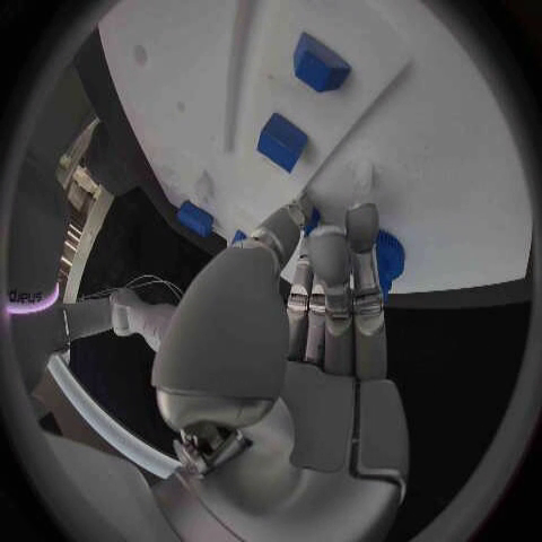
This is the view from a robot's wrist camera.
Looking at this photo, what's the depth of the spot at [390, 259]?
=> 9.9 cm
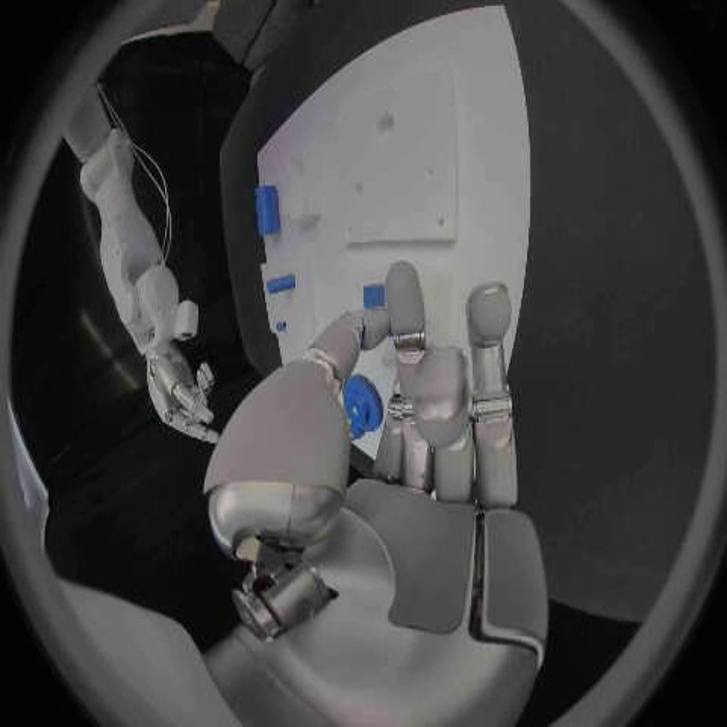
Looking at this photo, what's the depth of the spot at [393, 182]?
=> 13.8 cm
